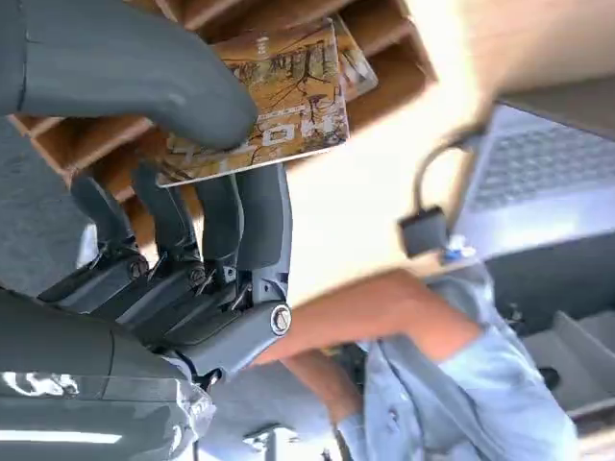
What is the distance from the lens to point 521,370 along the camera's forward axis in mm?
494

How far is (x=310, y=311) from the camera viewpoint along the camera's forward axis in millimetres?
527

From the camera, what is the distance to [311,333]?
20.50 inches

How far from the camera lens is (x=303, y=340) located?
0.52 m

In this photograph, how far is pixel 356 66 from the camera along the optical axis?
0.20 metres
